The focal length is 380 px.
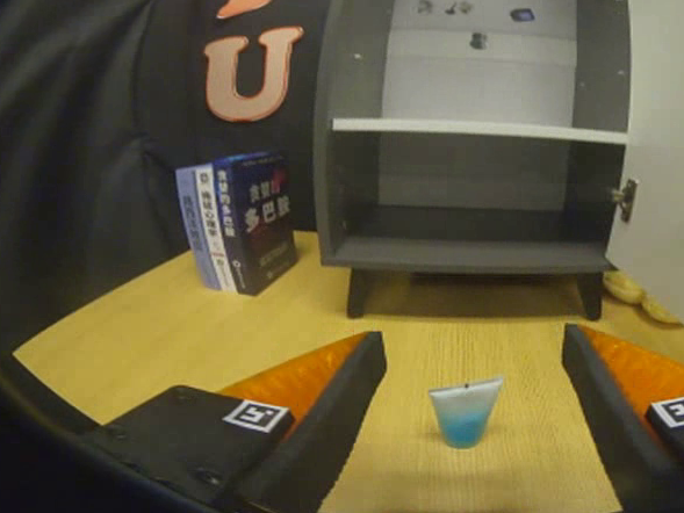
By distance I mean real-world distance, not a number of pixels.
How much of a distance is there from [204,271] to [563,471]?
0.643 meters

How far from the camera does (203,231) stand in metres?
0.636

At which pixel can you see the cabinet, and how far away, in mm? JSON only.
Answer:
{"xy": [470, 88], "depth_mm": 623}

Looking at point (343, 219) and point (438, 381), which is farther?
point (343, 219)

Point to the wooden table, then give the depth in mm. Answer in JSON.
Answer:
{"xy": [165, 332], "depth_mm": 596}

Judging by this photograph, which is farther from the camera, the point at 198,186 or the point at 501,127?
the point at 198,186

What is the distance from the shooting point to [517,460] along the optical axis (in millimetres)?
267

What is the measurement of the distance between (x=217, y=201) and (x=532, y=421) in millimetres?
550

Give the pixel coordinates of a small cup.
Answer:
[466, 411]

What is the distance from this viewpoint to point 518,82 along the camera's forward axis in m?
0.588

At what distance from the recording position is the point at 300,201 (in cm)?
101.3

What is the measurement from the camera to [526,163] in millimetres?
647

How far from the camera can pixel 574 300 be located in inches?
18.43

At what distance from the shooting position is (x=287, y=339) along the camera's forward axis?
0.522m

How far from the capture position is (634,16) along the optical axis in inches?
10.48

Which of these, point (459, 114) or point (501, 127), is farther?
point (459, 114)

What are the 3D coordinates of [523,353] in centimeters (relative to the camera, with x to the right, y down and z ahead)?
(20.3, 13.9, 40.2)

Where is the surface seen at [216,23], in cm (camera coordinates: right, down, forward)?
(-44.5, -72.8, 88.2)

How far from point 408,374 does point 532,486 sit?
0.206m

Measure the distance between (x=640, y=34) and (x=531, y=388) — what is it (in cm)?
49.9
